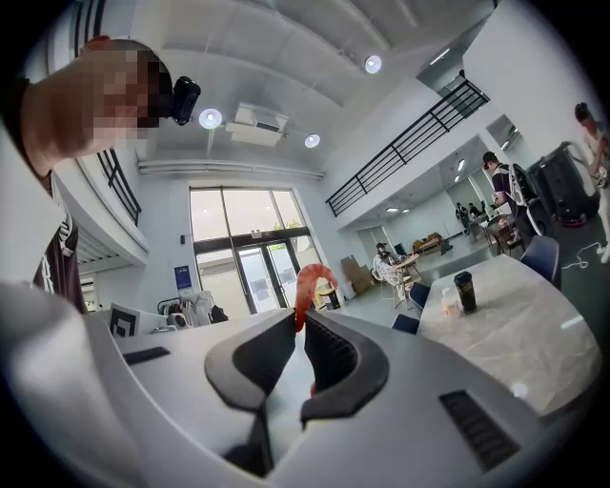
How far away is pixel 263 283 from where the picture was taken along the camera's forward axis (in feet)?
11.532

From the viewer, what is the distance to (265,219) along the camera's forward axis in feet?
13.466

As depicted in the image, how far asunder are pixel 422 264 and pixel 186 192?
7585 millimetres

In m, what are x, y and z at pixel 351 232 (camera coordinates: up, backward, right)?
(0.347, -5.299, 1.817)

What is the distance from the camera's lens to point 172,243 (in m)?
2.422

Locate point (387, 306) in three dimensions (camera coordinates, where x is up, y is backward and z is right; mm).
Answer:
(-1303, -2483, 1674)

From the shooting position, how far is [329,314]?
0.294ft

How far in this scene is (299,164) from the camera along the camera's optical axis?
497.7cm

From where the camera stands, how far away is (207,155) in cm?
310.3

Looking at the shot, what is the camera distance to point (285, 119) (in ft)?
10.371

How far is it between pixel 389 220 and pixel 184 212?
8044 millimetres

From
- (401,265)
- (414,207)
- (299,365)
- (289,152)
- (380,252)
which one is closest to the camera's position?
(299,365)

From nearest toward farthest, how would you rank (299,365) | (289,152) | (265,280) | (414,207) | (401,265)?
(299,365) < (401,265) < (265,280) < (289,152) < (414,207)

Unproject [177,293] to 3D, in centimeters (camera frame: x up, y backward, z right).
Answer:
(-101.9, -219.1, -246.4)

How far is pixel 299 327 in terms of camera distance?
100mm

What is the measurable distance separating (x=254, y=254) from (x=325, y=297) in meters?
2.336

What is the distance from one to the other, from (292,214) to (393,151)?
11.667 feet

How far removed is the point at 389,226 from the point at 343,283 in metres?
4.318

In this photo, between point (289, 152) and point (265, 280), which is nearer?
point (265, 280)

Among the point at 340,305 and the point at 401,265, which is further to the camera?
the point at 340,305

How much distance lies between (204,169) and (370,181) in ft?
15.344

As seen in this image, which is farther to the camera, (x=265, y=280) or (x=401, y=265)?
(x=265, y=280)

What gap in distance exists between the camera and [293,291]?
3.820m
